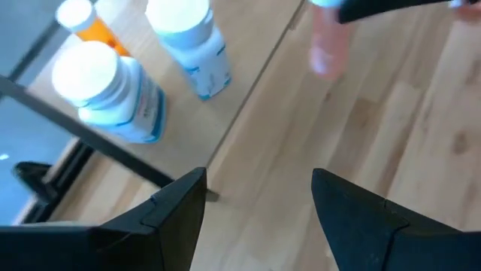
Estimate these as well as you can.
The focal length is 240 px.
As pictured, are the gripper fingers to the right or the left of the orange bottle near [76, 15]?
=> Right
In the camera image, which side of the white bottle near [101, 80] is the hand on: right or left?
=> Right
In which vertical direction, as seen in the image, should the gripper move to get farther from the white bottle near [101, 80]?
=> Down
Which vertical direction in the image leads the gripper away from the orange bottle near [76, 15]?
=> Down
